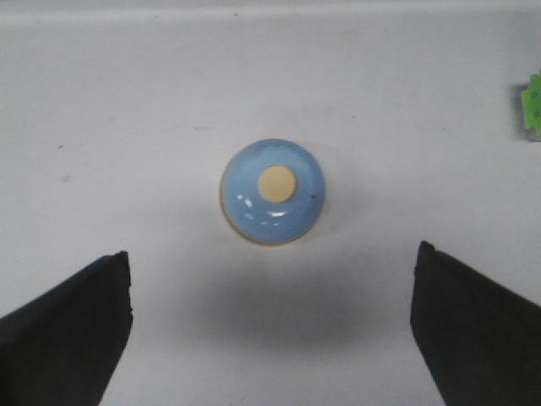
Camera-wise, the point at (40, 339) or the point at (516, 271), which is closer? The closer one is the point at (40, 339).
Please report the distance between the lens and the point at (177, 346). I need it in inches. Roughly 9.4 inches.
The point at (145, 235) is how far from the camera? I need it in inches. Somewhere near 9.7 inches.
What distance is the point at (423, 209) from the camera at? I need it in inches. Approximately 10.2 inches.
